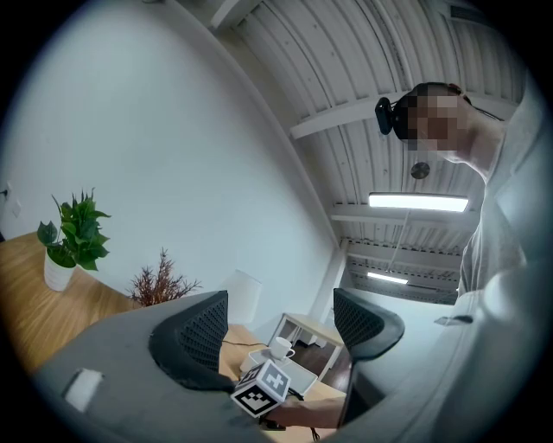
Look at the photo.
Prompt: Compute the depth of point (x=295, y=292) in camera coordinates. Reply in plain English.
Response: About 5.7 feet from the camera.

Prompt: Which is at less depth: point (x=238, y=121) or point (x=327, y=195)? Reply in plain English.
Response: Looks like point (x=238, y=121).

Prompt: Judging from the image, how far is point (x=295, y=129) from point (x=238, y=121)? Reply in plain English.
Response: I'd say 2.1 feet.

